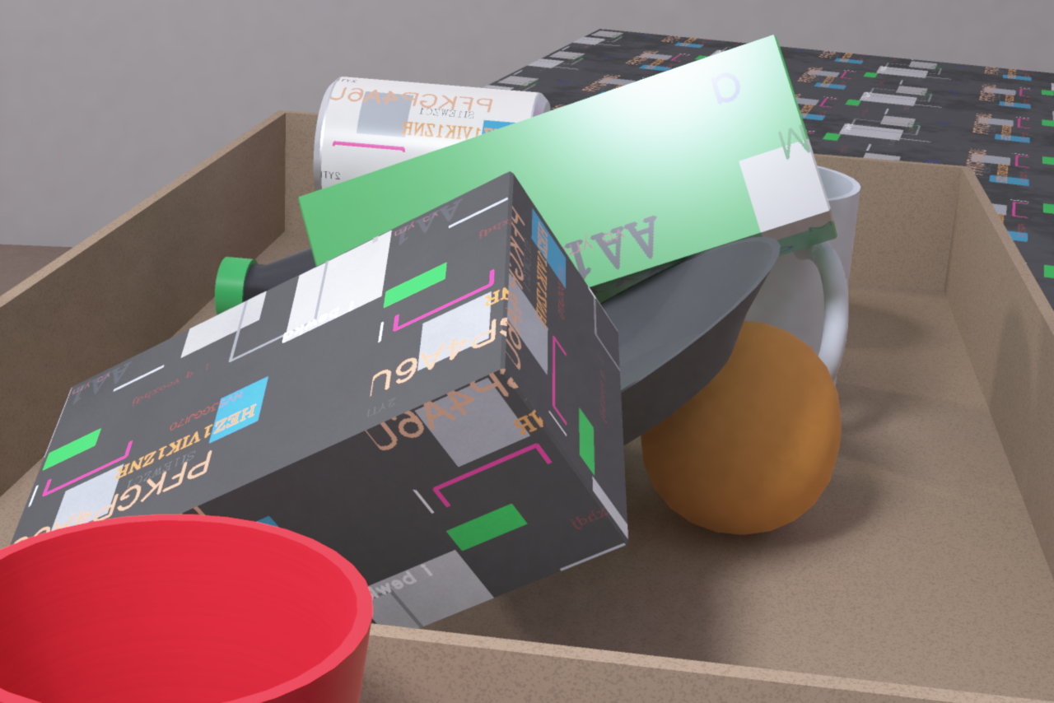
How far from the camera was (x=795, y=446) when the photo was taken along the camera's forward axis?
580 millimetres

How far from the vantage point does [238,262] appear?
0.77m

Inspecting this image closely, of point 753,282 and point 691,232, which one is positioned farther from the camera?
point 691,232

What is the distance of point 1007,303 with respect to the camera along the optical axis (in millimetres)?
745

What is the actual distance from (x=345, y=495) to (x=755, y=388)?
0.21 metres

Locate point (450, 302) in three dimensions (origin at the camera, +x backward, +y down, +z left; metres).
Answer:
(-0.425, -0.013, 0.020)

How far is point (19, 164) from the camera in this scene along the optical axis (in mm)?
3029

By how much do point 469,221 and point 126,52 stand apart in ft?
8.74

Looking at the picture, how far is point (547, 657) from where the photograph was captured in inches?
15.12

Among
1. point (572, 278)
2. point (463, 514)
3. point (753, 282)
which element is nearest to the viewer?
point (463, 514)

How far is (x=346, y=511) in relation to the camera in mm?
415

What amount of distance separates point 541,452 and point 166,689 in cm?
10.4

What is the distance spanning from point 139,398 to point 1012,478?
1.248 feet

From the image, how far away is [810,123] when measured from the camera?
56.29 inches

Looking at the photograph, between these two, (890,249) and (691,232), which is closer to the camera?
(691,232)

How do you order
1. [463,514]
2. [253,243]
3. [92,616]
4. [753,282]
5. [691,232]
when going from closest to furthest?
[92,616] → [463,514] → [753,282] → [691,232] → [253,243]

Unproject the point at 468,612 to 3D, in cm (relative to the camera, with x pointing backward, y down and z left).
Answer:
(-55.2, 8.7, 2.0)

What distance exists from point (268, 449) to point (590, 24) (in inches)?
104.46

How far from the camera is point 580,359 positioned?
1.469ft

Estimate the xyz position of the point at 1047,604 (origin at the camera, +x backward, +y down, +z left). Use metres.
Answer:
(-0.581, 0.089, -0.184)

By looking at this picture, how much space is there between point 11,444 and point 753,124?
304 mm

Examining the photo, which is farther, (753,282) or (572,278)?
(753,282)

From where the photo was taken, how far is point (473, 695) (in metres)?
0.39
